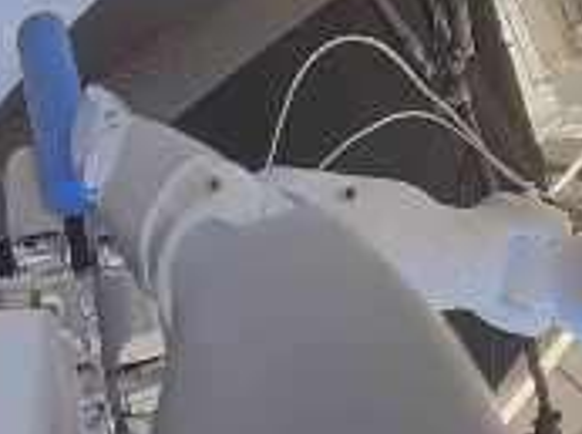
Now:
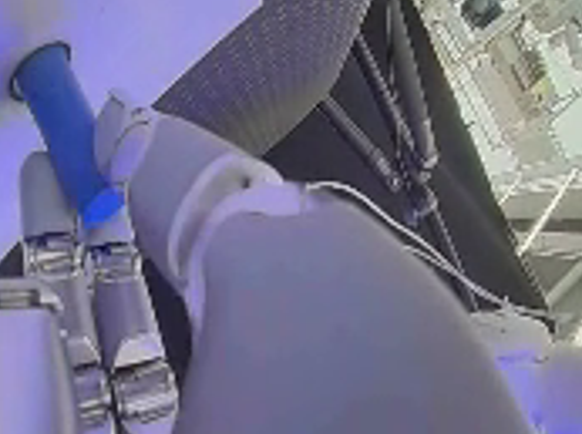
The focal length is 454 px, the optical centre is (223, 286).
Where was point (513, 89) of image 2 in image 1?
[559, 25]
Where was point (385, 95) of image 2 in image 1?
out of view
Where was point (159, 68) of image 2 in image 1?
out of view
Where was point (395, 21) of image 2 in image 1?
out of view
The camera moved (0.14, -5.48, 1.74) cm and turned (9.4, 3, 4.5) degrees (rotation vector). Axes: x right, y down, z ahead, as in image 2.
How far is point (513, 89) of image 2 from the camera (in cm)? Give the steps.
Same point in image 1: (559, 25)
Lens distortion: too large to triangulate
Estimated depth ≈ 275.6 cm
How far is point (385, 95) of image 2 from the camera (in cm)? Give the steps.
Same point in image 1: out of view, so can't triangulate
Estimated depth ≈ 67.0 cm
